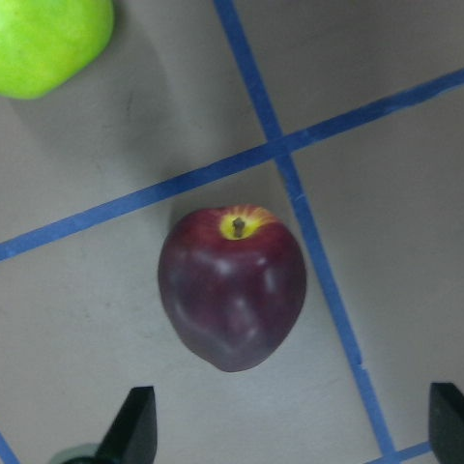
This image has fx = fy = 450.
### how much do we shift the wrist sideways to center the fingers on the red apple seen at (231,270)
Use a full sentence.
The lateral offset of the red apple seen at (231,270) from the gripper fingertips is 0.9 in left.

### What is the lateral distance, with direction, from the gripper tips to the green apple seen at (16,48)? Use a full sentence.
The off-center distance of the green apple seen at (16,48) from the gripper centerline is 4.2 in left.

### in my own camera frame should I move up or down so I'm pointing straight at the red apple seen at (231,270)
Use a full sentence.
Pointing the TCP at the red apple seen at (231,270) means moving it in the image up.

